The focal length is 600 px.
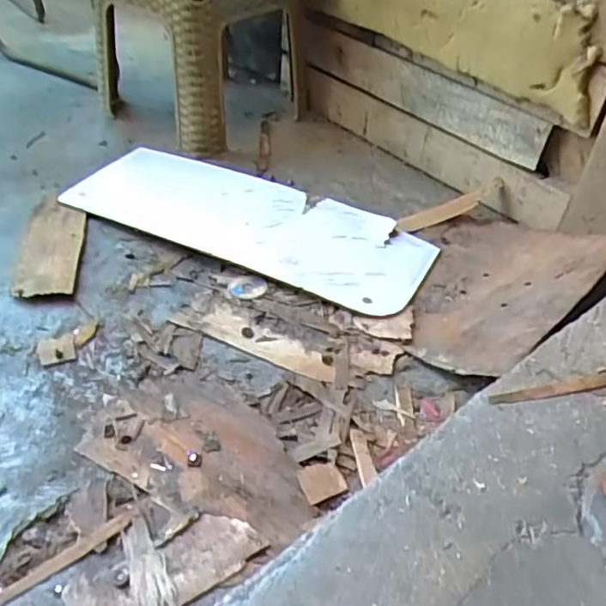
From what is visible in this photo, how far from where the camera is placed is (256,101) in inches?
47.02

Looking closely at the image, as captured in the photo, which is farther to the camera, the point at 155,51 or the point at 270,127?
the point at 155,51

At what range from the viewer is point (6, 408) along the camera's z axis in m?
0.674

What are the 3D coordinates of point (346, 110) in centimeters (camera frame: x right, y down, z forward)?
(8.2, -36.6, 114.2)

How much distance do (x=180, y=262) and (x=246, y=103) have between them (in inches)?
18.31

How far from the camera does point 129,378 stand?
71.0cm

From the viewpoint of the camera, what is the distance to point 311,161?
1.085m

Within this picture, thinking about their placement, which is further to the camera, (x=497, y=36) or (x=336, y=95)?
(x=336, y=95)

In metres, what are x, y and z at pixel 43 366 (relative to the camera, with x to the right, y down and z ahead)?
(-0.308, 0.076, 0.712)

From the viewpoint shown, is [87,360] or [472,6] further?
[472,6]

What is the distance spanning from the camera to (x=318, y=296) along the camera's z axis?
2.660 ft

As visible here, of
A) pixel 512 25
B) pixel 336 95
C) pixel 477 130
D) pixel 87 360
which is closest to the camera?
pixel 87 360

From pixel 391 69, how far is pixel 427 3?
141mm

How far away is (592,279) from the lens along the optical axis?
2.645 feet

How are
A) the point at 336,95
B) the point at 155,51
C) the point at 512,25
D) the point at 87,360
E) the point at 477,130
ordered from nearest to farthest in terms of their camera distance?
the point at 87,360
the point at 512,25
the point at 477,130
the point at 336,95
the point at 155,51

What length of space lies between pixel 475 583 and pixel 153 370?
43.2 cm

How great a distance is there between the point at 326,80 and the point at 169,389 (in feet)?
2.358

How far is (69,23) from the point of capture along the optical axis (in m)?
1.464

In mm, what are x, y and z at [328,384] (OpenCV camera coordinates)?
(30, 99, 722)

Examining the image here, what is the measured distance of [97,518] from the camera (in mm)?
584

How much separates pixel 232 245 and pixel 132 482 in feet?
1.204

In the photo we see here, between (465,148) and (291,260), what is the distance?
39.5 centimetres

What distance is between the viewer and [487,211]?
1009 mm
